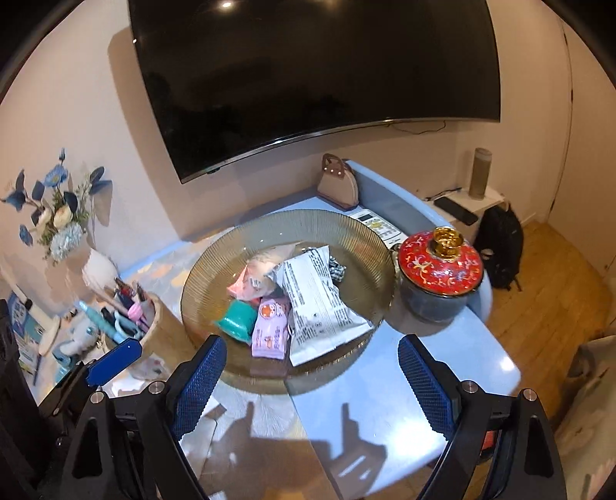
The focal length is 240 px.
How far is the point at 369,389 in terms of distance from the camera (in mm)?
247

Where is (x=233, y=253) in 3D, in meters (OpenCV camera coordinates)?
(-0.128, -0.032, 0.379)

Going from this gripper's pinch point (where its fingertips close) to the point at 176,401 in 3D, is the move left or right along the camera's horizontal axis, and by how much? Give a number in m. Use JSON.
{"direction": "left", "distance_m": 0.048}

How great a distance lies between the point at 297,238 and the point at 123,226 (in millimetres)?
446

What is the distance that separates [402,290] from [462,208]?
705 mm

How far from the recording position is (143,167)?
39.0cm

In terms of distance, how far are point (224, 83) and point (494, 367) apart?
0.59m

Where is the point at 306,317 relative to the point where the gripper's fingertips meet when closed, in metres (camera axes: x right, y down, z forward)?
(-0.005, 0.009, 0.112)

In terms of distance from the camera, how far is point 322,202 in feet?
1.76

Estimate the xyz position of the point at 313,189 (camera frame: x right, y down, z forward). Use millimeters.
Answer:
(7, -213, 587)

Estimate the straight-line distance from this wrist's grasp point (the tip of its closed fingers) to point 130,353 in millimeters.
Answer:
155

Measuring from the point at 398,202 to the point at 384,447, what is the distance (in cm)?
36.3

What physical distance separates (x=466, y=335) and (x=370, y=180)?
0.32 metres

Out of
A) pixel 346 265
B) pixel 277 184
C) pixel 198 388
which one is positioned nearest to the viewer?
pixel 198 388

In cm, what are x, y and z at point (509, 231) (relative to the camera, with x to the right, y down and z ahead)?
(108.6, -22.4, 94.6)

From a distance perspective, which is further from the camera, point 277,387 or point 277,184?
point 277,184

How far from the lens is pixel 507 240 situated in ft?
3.17

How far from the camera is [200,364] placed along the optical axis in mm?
87

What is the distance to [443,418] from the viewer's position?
0.06m

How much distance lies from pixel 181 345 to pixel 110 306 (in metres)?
0.10

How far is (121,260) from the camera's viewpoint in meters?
0.49

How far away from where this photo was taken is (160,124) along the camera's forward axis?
0.940ft

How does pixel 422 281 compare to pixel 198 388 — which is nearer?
pixel 198 388

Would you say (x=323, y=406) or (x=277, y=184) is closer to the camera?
(x=323, y=406)

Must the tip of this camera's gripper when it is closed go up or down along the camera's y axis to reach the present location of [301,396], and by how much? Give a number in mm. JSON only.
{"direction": "down", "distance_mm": 109}

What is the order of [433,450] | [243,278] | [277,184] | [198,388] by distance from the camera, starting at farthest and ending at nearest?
[277,184]
[243,278]
[433,450]
[198,388]

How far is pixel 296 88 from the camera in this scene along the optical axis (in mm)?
336
